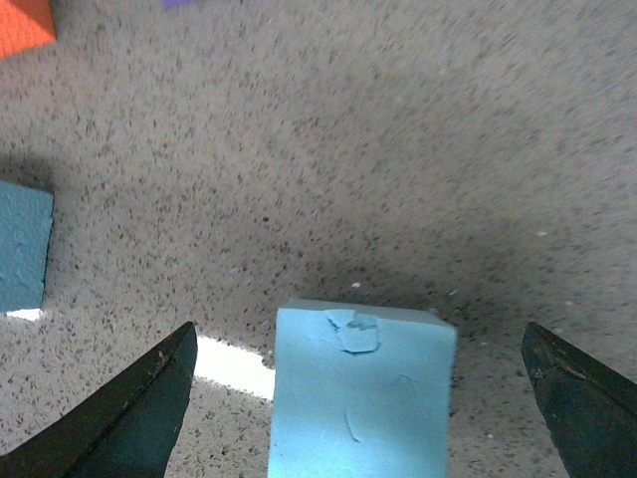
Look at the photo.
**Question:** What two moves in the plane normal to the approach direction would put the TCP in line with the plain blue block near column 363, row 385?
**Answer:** Move 0.2 inches right and 1.1 inches down to align with the plain blue block near column 363, row 385.

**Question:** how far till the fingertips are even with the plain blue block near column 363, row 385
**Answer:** Approx. 0.3 inches.

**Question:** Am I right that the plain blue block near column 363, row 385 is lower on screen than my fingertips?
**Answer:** Yes.

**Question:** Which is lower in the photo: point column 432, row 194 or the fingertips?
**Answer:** In the photo, the fingertips appear lower than point column 432, row 194.

